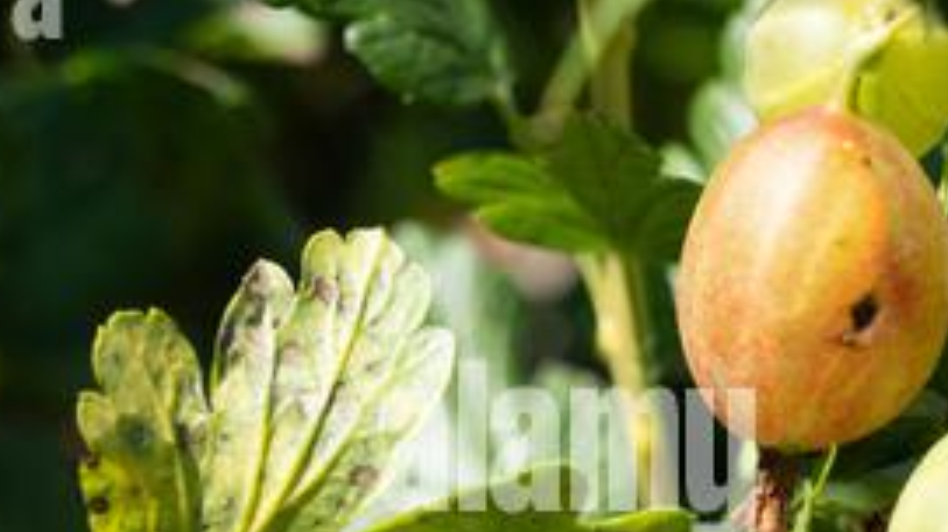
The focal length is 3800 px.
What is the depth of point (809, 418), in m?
0.249
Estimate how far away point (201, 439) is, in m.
0.267
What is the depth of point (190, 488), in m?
0.267
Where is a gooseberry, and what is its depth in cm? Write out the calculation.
Pixel: (816, 281)
Edges: (795, 449), (837, 113)
Size in the image = √((837 − 795)² + (449 − 113)²) = 339 px
Physical size ≈ 2.2 cm
Distance = focal length × physical size ÷ size in the image = 3800 × 2.2 ÷ 339 = 24.7 cm
